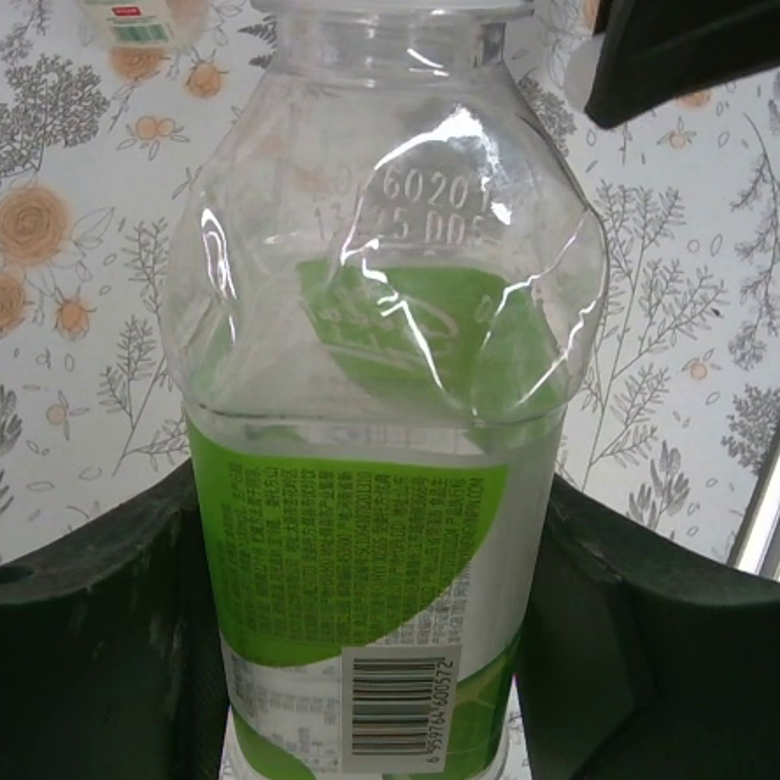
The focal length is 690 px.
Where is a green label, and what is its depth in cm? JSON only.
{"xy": [330, 551], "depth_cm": 8.6}
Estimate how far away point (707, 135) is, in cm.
34.7
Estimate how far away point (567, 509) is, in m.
0.101
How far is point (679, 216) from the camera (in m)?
0.342
